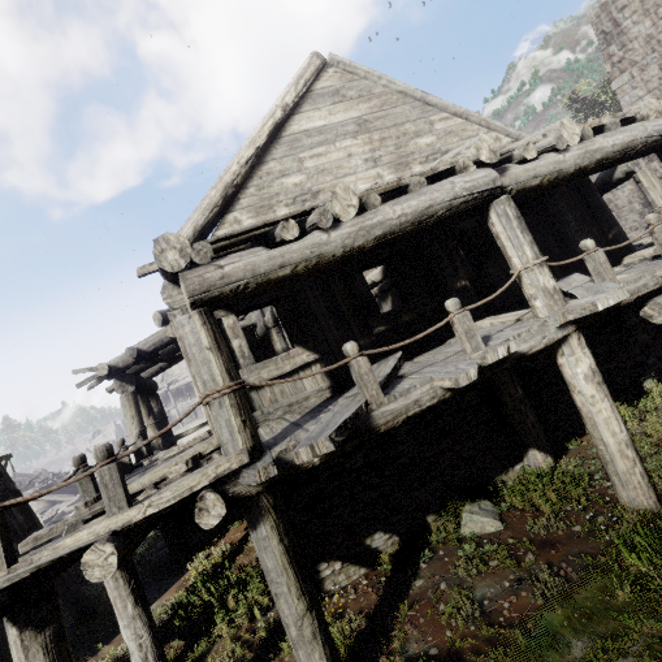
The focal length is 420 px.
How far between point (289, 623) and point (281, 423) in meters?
2.63

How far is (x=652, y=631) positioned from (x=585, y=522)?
2.25 meters

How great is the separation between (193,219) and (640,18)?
19.7 metres

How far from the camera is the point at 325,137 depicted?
8.34 metres

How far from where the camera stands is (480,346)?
17.4ft

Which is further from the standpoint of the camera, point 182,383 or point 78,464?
point 182,383

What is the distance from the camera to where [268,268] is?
4.99 metres

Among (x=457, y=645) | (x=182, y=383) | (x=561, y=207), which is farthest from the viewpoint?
(x=182, y=383)

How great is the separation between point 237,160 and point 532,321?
5683mm

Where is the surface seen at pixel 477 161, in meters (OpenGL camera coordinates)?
(2.07, 2.36, -6.01)

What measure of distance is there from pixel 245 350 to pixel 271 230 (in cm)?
215

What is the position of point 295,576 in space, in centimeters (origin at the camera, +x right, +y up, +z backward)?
(-37, -258, -420)

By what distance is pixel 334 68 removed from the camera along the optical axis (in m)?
8.58

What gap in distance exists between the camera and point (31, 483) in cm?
3468

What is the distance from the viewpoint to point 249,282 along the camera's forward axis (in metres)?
4.93

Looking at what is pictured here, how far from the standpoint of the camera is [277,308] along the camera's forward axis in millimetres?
7267

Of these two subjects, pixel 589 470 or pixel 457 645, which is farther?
pixel 589 470

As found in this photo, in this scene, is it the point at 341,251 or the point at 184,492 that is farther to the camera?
the point at 341,251

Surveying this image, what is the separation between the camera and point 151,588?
9.19 m

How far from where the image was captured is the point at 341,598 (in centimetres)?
608

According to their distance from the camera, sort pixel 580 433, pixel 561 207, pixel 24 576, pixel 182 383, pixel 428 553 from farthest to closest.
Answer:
pixel 182 383
pixel 561 207
pixel 580 433
pixel 428 553
pixel 24 576

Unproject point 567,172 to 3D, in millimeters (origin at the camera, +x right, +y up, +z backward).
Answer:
(3664, 2438, -6599)

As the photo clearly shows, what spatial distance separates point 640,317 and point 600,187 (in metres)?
4.16
